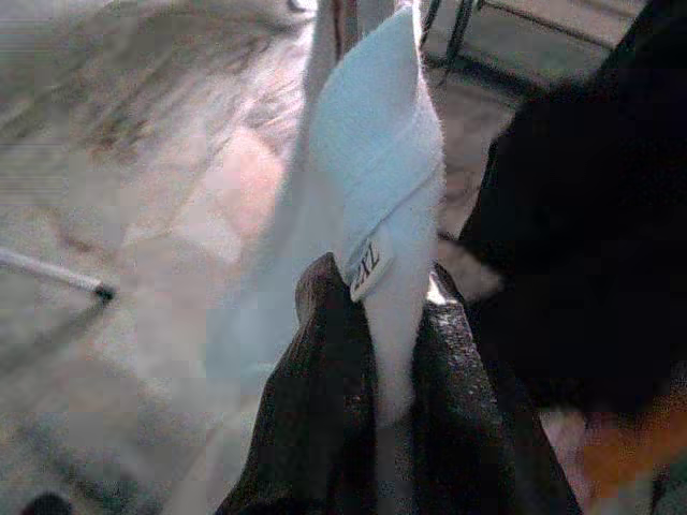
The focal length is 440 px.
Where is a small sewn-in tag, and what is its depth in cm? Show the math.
Position in the image: (378, 251)
Opposite edges: (363, 297), (386, 231)
Apparent span = sqrt((386 - 363)^2 + (297 - 231)^2) = 70 px
Real span ≈ 1.0 cm
Depth = focal length * real span / apparent span = 440 * 1.0 / 70 = 6.3 cm
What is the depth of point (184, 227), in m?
0.91
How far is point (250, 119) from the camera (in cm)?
114.3
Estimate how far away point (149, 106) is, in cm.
110.1
